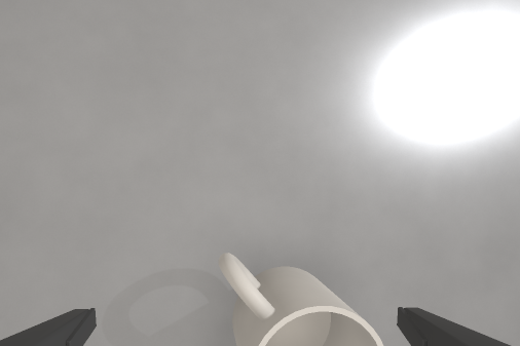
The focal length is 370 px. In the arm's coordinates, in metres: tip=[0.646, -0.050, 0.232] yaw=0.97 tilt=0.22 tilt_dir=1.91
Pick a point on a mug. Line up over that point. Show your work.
Mug: pixel (304, 339)
Where the gripper would land: (218, 237)
Offset right in the image ~ 0.061 m
Offset up in the image ~ -0.075 m
Image right, in the arm's axes = (cos(yaw), sin(yaw)) = (cos(0.97), sin(0.97)) = (0.565, 0.825)
Image up, in the arm's axes = (-sin(yaw), cos(yaw)) = (-0.825, 0.565)
Move = offset right * image right + offset up * image up = 0.061 * (0.565, 0.825) + (-0.075) * (-0.825, 0.565) = (0.096, 0.008) m
Goal = tip + move = (0.646, -0.050) + (0.096, 0.008) = (0.742, -0.042) m
Distance to move = sqrt(0.096**2 + 0.008**2) = 0.096 m
Lined up to begin with (within 0.02 m)? 0.096 >= 0.02, so no
